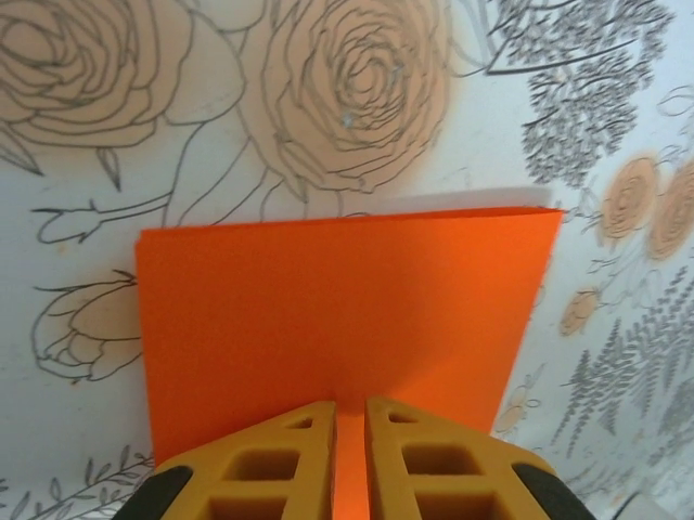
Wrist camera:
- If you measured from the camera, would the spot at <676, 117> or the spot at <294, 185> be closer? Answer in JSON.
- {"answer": "spot at <294, 185>"}
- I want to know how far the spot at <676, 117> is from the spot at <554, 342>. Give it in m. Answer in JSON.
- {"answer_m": 0.078}
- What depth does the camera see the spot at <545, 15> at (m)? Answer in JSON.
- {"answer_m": 0.086}
